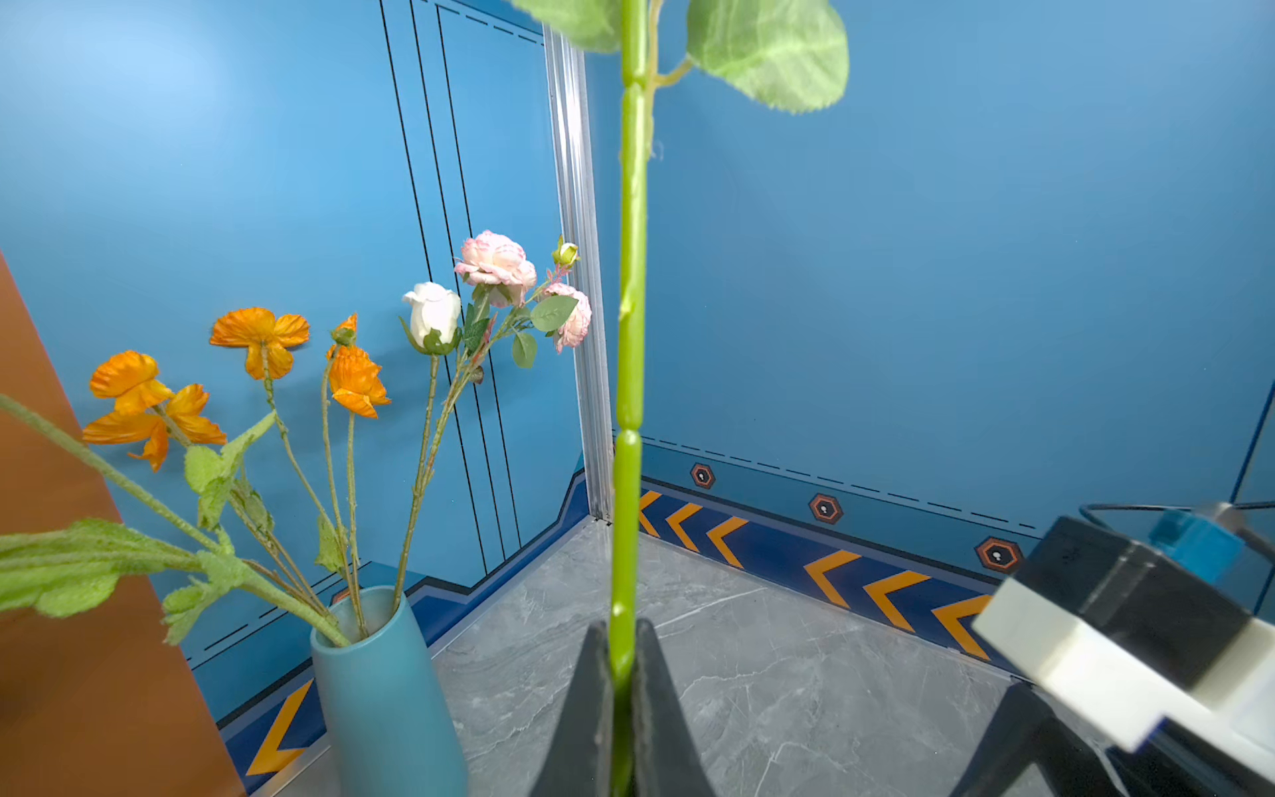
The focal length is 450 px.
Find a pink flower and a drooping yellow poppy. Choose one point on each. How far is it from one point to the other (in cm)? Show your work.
Pink flower: at (493, 264), depth ≈ 42.4 cm
Drooping yellow poppy: at (250, 327), depth ≈ 41.3 cm
Offset in the image plane ≈ 23.0 cm
Depth offset = 42.4 - 41.3 = 1.1 cm
Distance = √(offset in the image plane² + depth offset²) = √(23.0² + 1.1²) = 23.0 cm
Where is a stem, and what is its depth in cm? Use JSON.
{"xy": [117, 477], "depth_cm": 20.1}
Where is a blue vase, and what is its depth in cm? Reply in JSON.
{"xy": [396, 745], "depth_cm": 36.5}
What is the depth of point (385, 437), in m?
0.554
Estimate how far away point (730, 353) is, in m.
0.674
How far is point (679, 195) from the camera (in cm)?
65.3
